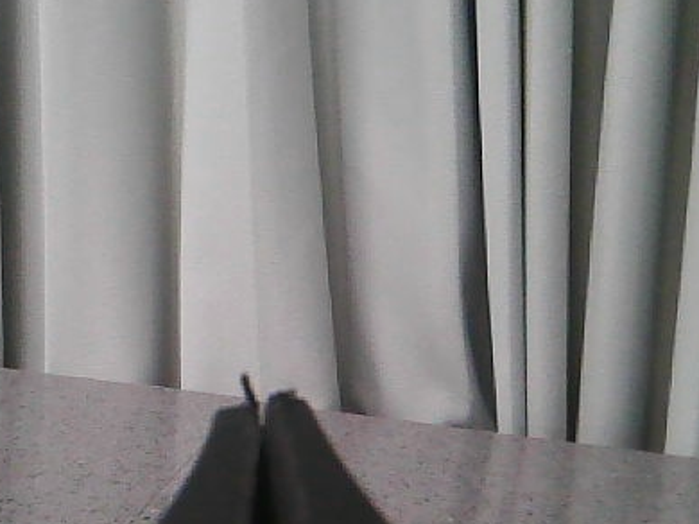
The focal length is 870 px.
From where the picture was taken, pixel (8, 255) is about 72.0cm away.
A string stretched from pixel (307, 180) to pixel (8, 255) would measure 27.2cm.
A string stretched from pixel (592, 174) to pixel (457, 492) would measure 24.8cm.
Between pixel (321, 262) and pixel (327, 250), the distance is 1.6cm.
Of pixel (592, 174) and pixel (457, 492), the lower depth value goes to pixel (457, 492).
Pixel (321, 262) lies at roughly 66.4cm from the camera.
